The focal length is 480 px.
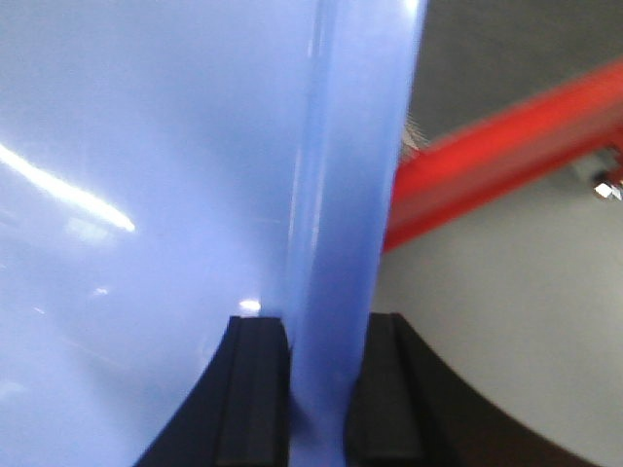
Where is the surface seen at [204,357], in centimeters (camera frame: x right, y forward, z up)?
(-3.5, 15.9, -4.6)

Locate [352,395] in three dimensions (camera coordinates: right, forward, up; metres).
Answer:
(0.007, 0.084, -0.031)

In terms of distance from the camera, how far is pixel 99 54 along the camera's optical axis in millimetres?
140

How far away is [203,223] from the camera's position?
152 mm

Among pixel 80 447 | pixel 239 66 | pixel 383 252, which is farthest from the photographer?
pixel 383 252

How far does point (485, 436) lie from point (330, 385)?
3.1 cm

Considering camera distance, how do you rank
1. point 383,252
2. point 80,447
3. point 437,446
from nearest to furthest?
point 437,446 < point 80,447 < point 383,252

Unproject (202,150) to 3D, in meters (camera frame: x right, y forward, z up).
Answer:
(-0.033, 0.147, 0.020)

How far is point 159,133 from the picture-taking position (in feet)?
0.478

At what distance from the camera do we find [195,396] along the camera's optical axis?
3.15 inches

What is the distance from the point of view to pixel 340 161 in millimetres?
90

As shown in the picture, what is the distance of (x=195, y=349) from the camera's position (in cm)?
15.9

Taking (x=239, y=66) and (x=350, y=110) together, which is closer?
(x=350, y=110)

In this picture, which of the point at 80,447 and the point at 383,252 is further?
the point at 383,252

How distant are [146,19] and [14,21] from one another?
0.038 meters

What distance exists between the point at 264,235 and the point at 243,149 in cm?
2.7

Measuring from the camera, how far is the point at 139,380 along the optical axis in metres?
0.162

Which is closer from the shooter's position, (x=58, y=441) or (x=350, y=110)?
(x=350, y=110)

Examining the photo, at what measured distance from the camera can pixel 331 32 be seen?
0.312 feet

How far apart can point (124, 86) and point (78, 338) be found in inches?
3.25

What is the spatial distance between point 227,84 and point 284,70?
1.8 cm

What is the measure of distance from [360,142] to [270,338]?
0.139ft

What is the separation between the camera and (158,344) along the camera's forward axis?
159mm
